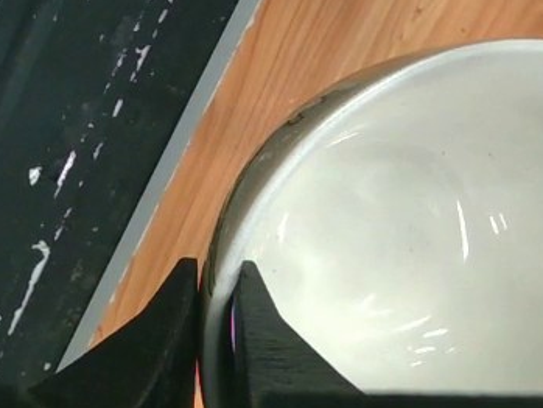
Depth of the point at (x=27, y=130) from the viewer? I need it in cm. ~25.4 cm
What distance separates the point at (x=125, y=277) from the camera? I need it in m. ~0.303 m
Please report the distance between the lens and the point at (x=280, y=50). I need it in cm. ~29.6 cm
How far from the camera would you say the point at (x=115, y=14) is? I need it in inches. ~10.0 in
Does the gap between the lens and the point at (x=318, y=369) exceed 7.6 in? no
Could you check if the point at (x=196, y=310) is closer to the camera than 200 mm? yes
